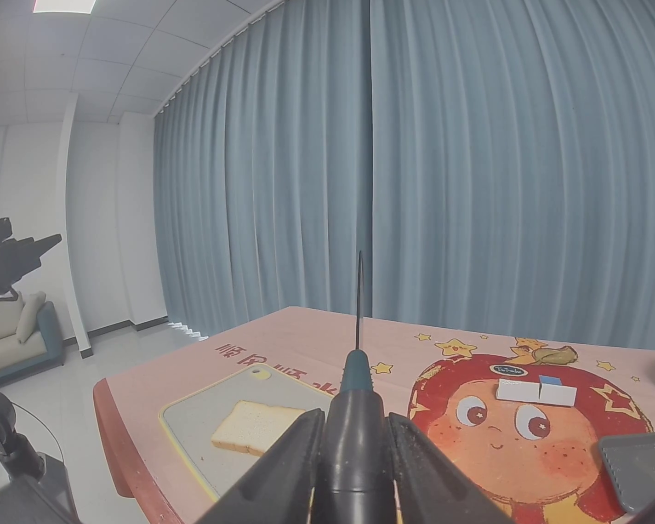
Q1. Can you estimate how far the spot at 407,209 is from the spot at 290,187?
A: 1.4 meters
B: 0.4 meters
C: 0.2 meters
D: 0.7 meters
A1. D: 0.7 meters

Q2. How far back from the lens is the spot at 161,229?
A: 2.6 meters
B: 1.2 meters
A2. A: 2.6 meters

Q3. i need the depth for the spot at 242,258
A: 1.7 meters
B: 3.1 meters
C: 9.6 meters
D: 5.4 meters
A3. A: 1.7 meters

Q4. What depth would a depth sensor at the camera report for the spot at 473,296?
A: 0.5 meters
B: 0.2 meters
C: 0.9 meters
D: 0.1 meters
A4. C: 0.9 meters

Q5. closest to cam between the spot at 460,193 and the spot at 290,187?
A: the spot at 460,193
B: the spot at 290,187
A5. A: the spot at 460,193

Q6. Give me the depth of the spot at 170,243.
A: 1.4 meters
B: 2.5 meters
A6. B: 2.5 meters

